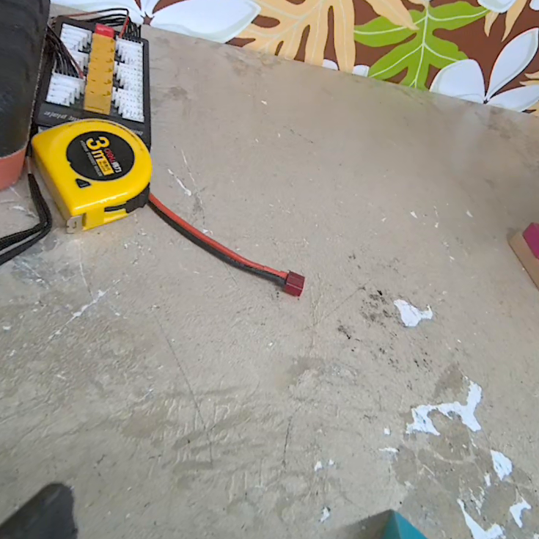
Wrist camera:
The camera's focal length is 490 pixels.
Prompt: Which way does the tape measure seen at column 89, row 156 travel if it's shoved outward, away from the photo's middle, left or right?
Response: left

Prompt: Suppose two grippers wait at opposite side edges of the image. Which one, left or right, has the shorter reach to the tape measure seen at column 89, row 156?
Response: left

